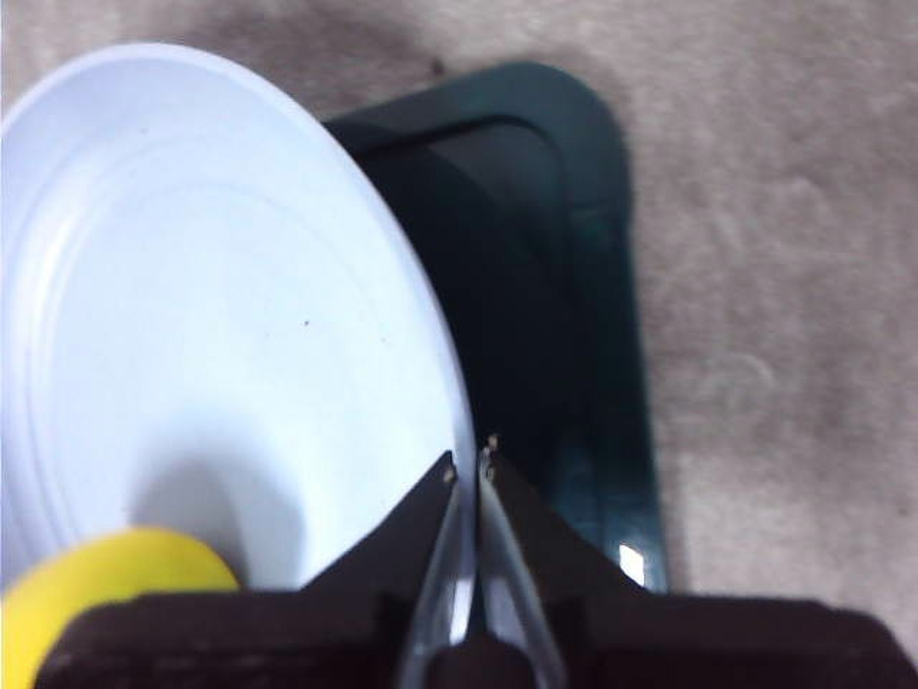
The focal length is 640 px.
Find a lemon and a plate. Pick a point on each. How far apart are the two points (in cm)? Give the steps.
Lemon: pixel (138, 560), depth ≈ 16.1 cm
Plate: pixel (231, 369), depth ≈ 17.6 cm
Offset across the image ≈ 5.0 cm
Depth offset = 17.6 - 16.1 = 1.5 cm
Total distance = √(offset across the image² + depth offset²) = √(5.0² + 1.5²) = 5.2 cm
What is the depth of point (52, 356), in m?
0.200
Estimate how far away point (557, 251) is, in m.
0.145
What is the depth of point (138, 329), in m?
0.188
